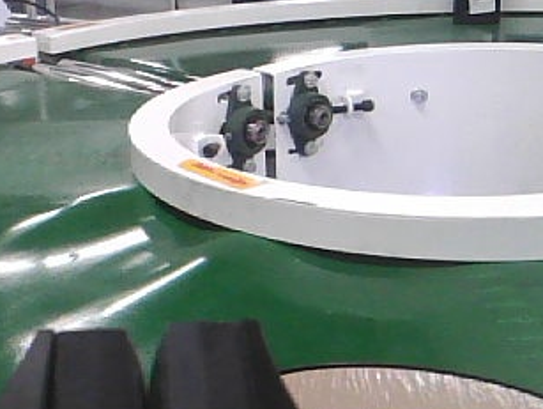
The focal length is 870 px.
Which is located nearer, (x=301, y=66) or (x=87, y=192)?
(x=87, y=192)

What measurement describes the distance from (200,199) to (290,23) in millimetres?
996

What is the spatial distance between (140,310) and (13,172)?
1.099 feet

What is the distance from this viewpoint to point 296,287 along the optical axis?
0.57m

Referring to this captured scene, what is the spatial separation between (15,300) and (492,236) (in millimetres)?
310

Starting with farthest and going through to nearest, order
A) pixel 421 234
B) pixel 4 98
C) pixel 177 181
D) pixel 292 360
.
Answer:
pixel 4 98 > pixel 177 181 > pixel 421 234 > pixel 292 360

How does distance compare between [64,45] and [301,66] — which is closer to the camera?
[301,66]

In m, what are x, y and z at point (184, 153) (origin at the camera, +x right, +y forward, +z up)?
(-0.071, 0.721, 0.043)

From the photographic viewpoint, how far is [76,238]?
25.66 inches

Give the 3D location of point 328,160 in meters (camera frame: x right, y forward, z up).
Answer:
(0.070, 1.115, 0.056)

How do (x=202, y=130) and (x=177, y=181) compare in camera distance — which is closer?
(x=177, y=181)

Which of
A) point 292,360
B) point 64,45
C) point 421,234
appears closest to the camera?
point 292,360

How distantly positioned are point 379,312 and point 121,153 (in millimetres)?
407

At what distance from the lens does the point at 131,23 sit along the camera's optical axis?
148.5 cm

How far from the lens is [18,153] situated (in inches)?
34.35

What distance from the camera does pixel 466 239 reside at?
589 millimetres

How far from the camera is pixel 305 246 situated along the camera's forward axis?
628 mm

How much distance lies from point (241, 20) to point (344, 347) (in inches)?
45.75

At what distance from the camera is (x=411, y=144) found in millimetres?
1145

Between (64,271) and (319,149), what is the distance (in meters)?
0.56

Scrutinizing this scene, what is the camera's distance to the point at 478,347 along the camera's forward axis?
0.50m

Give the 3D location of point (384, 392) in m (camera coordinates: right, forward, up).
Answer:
(0.046, 0.375, -0.077)

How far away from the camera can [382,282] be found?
0.57 metres
